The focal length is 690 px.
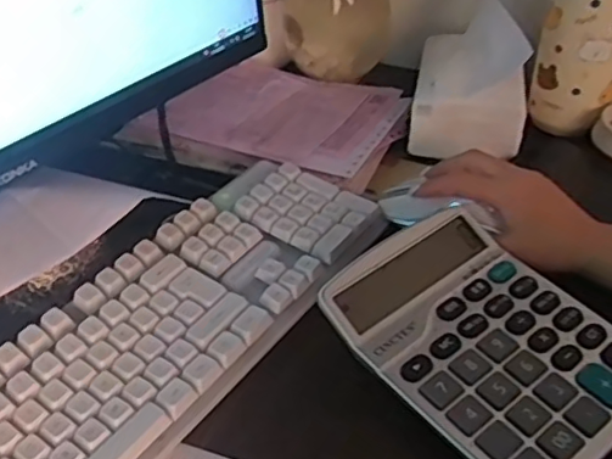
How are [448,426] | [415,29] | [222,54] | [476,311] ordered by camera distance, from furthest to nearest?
[415,29]
[222,54]
[476,311]
[448,426]

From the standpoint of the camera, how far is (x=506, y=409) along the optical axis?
407 millimetres

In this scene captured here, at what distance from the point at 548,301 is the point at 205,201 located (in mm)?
258

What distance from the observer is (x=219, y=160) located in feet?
2.102

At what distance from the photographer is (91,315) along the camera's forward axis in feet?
1.466

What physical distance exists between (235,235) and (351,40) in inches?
14.32

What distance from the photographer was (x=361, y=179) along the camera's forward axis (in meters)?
0.608

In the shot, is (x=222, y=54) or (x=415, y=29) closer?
(x=222, y=54)

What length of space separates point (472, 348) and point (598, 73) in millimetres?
325

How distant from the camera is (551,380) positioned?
422 millimetres

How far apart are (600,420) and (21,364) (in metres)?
0.348

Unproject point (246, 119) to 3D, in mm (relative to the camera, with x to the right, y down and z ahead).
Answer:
(-57, -104, 653)

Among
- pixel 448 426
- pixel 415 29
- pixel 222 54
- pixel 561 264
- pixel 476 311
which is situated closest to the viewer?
pixel 448 426

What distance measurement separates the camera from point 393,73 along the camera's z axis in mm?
795

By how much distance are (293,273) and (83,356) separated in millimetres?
157

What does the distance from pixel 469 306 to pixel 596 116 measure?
0.962 ft

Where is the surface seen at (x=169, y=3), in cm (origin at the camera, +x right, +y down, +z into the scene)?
(-11.3, -18.7, 56.2)

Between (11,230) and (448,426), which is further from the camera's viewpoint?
(11,230)

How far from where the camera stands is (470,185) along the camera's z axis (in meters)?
0.529

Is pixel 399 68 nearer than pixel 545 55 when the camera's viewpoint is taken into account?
No

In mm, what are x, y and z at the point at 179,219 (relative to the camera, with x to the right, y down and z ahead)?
(-99, -8, 528)

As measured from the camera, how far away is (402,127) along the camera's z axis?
667 millimetres

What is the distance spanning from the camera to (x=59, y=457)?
37.5 cm
